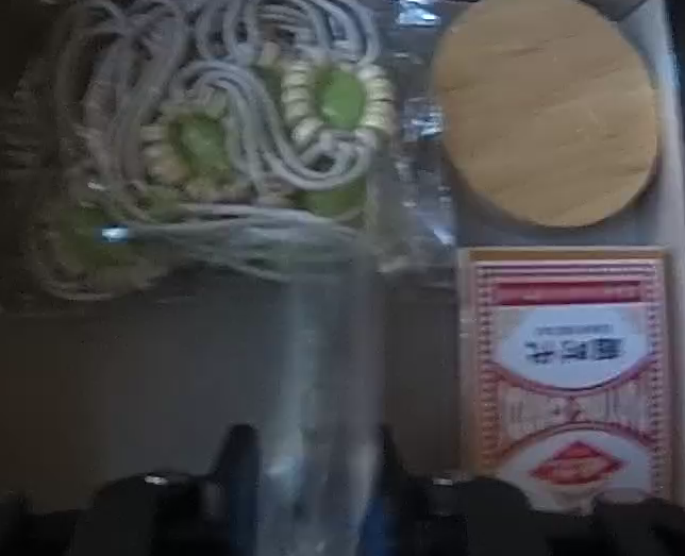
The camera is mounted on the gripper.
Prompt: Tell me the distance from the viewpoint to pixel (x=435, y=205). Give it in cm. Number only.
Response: 19.4

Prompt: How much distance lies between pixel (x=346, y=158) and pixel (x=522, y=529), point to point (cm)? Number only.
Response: 11.6

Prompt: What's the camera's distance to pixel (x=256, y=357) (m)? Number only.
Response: 0.196

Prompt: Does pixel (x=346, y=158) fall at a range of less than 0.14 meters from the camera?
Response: nope

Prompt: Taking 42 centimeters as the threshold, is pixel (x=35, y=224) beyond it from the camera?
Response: nope

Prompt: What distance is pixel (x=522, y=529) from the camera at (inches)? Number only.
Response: 3.2

